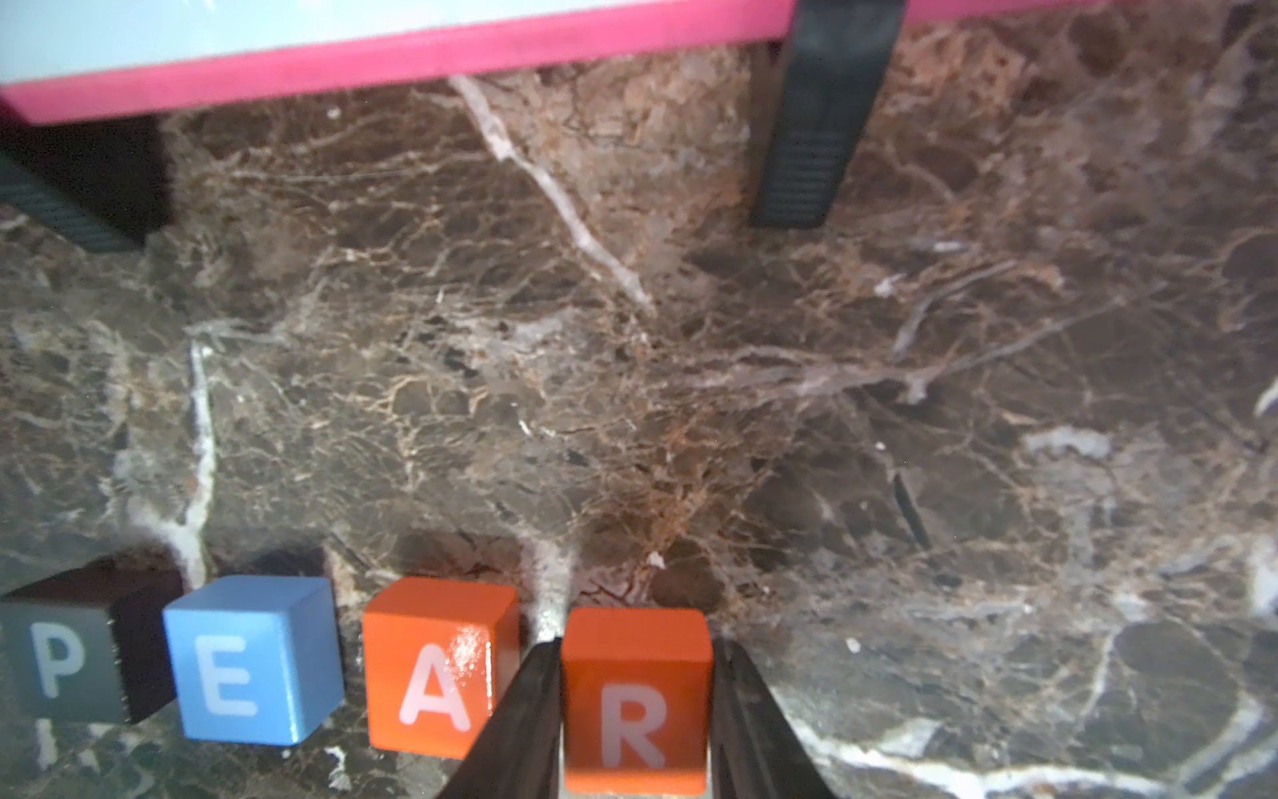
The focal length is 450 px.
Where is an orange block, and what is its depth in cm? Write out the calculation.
Location: (636, 656)
Edges: (566, 701), (709, 702)
Size in pixels = √((709 - 566)² + (702 - 701)²) = 143 px
Real size ≈ 2.7 cm
Distance from the camera = focal length · real size / size in pixels = 450 · 2.7 / 143 = 8.5 cm
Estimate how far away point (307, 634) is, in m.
0.104
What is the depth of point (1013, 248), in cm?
8.5
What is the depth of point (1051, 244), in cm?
8.5
